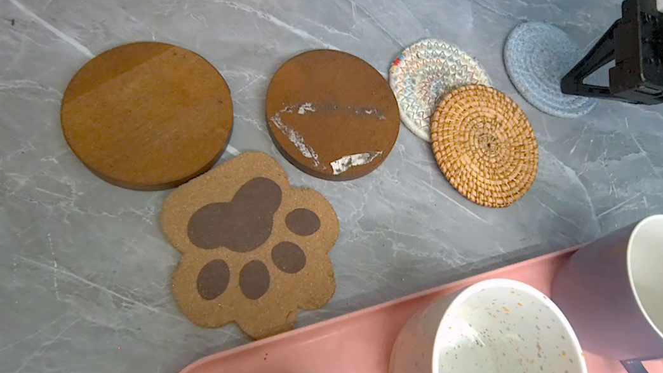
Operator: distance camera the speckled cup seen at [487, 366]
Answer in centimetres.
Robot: 30 centimetres
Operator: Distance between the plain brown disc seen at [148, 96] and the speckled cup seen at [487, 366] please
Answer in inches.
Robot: 12 inches
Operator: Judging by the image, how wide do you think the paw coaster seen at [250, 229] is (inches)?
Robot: 5 inches
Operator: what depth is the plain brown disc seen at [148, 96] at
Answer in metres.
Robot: 0.31 metres
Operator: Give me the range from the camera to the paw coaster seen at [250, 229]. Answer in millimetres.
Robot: 300 millimetres
